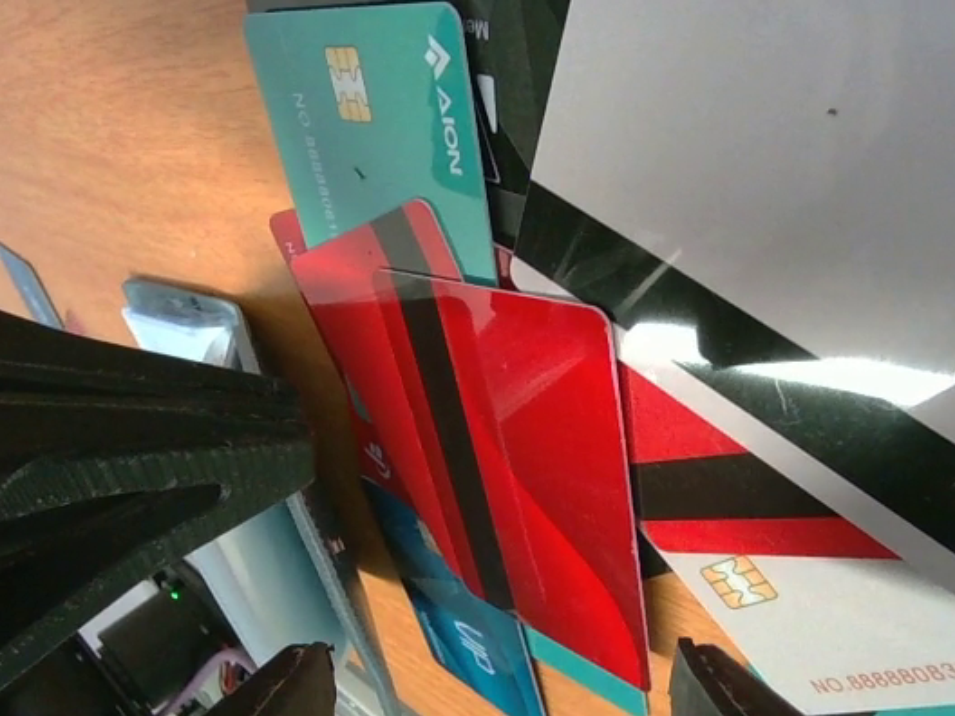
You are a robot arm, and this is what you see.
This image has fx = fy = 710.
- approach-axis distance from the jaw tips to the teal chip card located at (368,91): 5.0 cm.
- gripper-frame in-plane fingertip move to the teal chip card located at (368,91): Left by 2.1 cm and up by 7.1 cm.
